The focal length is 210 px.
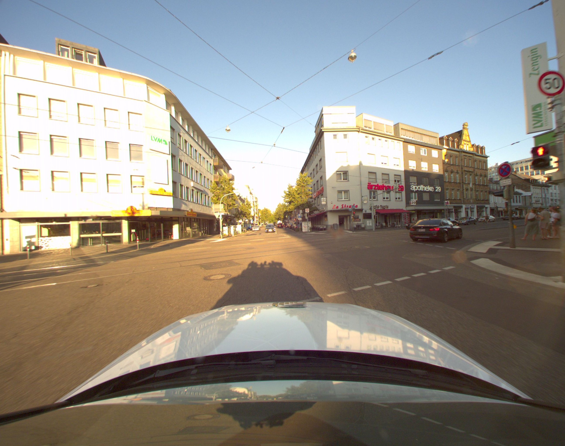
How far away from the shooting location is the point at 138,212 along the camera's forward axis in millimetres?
19165

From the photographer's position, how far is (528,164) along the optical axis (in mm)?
4939

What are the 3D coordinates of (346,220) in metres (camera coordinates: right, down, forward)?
(10.11, -0.22, 35.91)

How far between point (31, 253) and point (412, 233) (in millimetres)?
26869

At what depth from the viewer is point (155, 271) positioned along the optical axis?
705 centimetres

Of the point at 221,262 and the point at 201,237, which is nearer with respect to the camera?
the point at 221,262

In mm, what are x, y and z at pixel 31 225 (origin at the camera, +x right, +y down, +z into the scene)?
(-20898, 286, 17316)

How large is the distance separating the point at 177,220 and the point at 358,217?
25.9m

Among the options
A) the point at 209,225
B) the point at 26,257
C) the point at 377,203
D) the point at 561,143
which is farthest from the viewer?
the point at 209,225

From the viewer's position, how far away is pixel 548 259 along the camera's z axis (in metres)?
6.56

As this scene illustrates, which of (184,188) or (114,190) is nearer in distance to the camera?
(114,190)

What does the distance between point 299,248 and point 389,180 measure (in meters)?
32.0

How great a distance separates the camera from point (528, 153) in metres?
4.93

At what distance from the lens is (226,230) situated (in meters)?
33.0

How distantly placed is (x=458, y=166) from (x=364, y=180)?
29882mm

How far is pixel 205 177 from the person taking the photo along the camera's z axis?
3529cm

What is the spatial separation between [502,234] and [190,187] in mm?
32240

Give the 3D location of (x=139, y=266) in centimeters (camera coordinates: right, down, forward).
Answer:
(-583, 174, 840)

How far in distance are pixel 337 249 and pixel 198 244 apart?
1350 cm

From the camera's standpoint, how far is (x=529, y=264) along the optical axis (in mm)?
6069

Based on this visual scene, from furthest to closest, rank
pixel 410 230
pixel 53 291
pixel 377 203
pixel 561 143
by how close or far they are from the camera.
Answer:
pixel 377 203
pixel 410 230
pixel 53 291
pixel 561 143

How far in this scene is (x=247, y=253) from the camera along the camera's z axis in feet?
35.3

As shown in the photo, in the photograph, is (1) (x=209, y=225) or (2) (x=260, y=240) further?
(1) (x=209, y=225)
